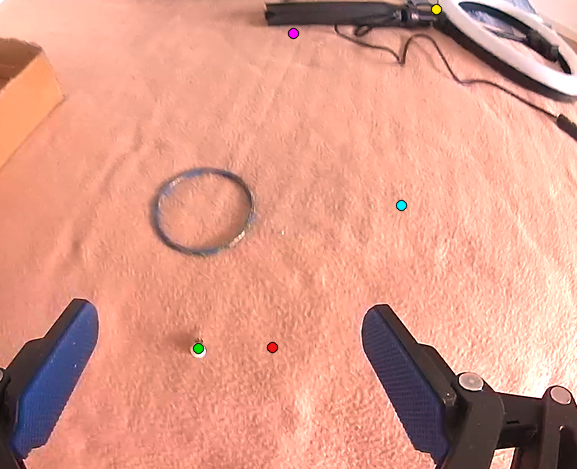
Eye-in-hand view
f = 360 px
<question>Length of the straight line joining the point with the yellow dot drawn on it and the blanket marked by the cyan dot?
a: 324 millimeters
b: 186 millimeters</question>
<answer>a: 324 millimeters</answer>
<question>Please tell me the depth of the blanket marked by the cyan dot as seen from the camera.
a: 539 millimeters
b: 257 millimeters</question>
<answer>b: 257 millimeters</answer>
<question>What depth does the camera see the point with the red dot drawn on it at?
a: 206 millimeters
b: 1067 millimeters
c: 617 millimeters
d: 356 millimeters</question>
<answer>a: 206 millimeters</answer>
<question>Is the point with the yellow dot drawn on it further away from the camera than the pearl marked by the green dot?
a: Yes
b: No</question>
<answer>a: Yes</answer>
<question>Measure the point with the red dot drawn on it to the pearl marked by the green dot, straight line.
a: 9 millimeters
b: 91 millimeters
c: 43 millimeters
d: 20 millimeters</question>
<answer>c: 43 millimeters</answer>
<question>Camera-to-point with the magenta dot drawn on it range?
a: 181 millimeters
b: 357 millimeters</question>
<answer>b: 357 millimeters</answer>
